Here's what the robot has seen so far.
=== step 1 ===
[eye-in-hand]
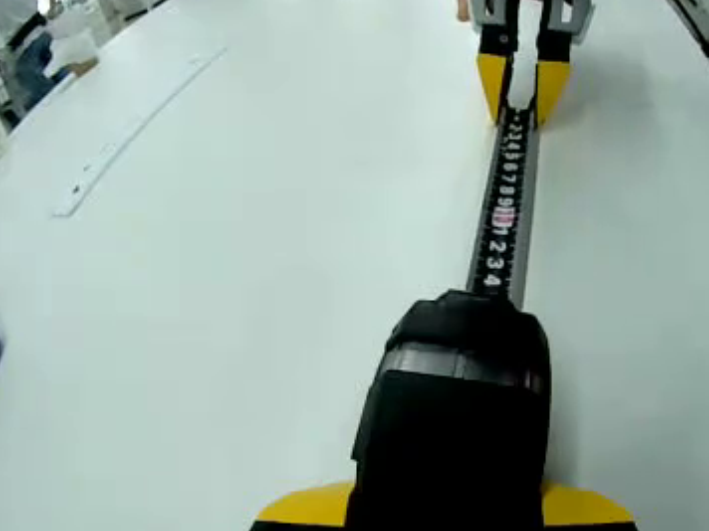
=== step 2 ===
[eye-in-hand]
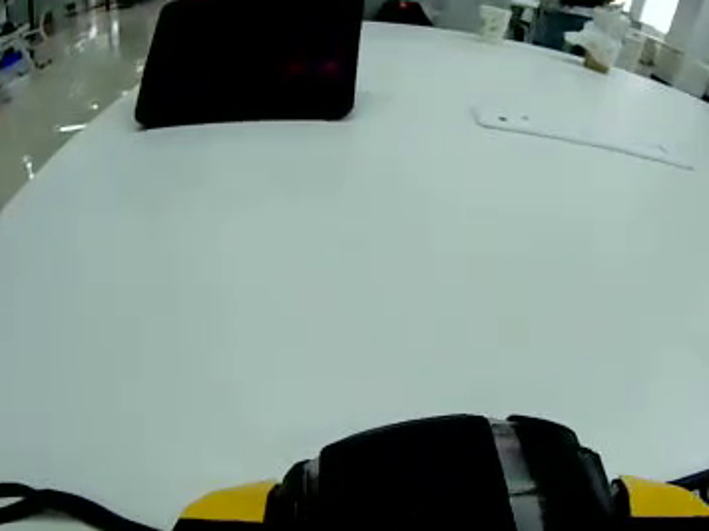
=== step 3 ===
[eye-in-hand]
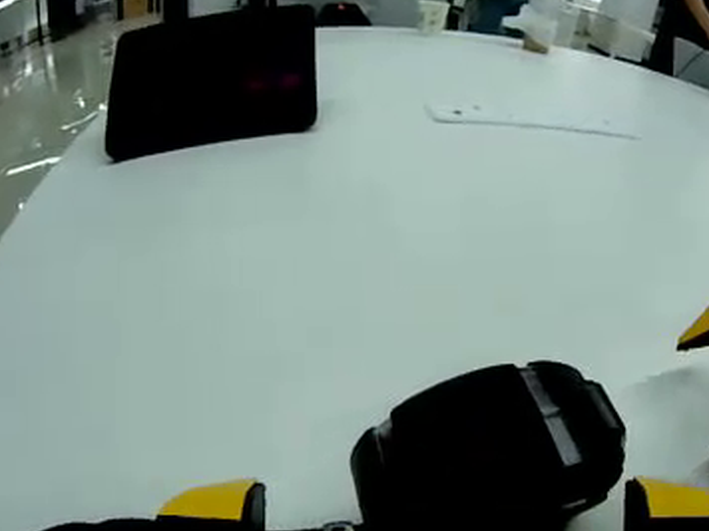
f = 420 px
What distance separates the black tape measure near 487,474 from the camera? 0.088 m
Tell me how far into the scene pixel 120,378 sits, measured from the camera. 0.207 m
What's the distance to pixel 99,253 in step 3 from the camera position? 0.287 m
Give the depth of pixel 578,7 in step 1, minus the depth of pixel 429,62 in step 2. -0.407 m
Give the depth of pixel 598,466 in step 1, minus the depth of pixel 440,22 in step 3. -0.705 m
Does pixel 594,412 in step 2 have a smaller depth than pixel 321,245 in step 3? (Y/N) Y
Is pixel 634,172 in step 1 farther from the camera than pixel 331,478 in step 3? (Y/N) Y
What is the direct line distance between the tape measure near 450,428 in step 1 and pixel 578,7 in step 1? 0.274 m
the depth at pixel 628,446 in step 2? 0.156 m
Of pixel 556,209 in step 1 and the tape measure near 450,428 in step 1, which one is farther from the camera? Pixel 556,209 in step 1
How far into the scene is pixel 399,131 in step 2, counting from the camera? 0.391 m
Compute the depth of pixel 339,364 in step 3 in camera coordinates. 0.215 m
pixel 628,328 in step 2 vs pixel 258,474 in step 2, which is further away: Pixel 628,328 in step 2
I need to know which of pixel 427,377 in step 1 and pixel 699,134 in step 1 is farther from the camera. Pixel 699,134 in step 1
